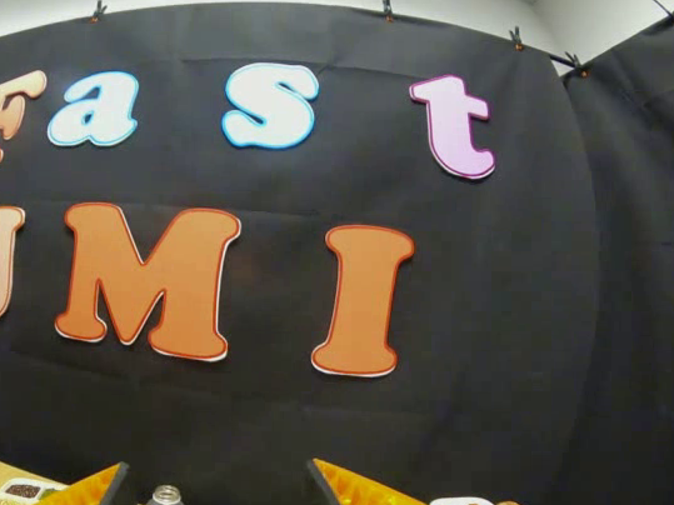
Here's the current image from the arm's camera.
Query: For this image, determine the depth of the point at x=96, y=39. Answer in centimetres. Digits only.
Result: 70.2
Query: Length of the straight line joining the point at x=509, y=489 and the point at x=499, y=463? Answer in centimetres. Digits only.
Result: 10.2
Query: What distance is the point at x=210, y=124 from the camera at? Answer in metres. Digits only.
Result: 0.733
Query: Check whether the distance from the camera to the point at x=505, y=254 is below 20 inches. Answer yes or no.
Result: no
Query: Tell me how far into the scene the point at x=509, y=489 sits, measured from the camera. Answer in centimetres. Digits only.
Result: 70.5
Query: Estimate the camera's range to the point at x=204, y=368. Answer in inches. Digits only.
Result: 26.2
